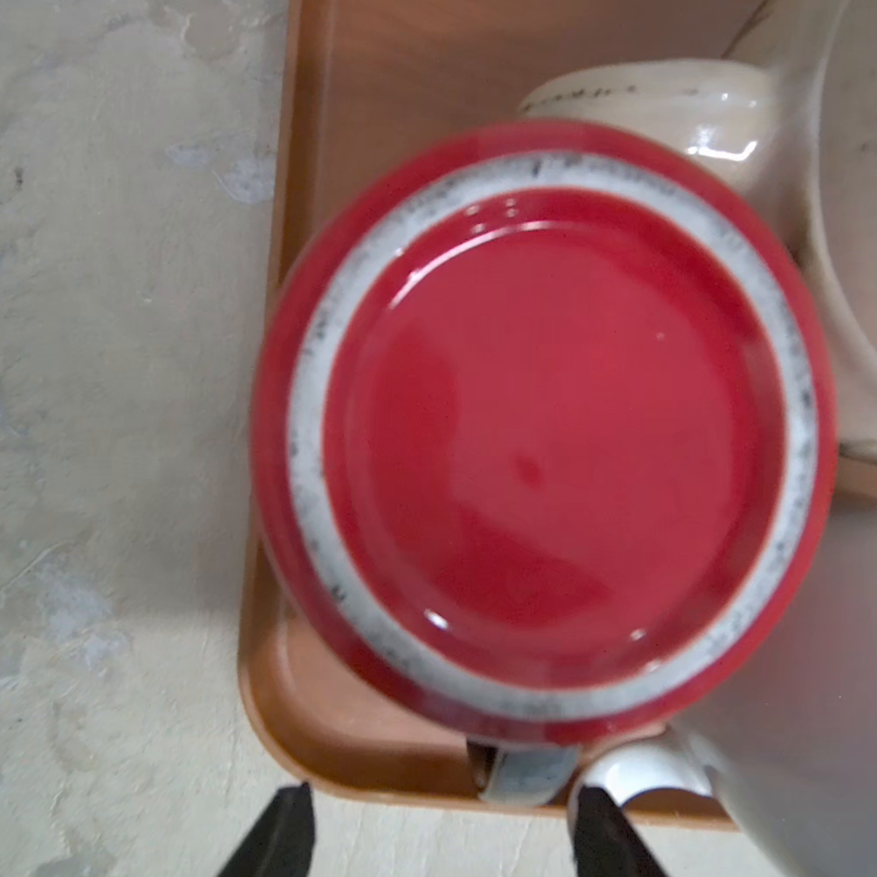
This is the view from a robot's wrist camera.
Prompt: To reach the red mug at (544,450), which vertical direction in the picture must the orange tray at (439,17) travel?
Response: Down.

Prompt: Relative to the red mug at (544,450), is the gripper positioned on the left or the right in this image?
Response: Left.

Prompt: camera-relative depth of the orange tray at (439,17) versus the red mug at (544,450): closer or farther?
Response: Farther.

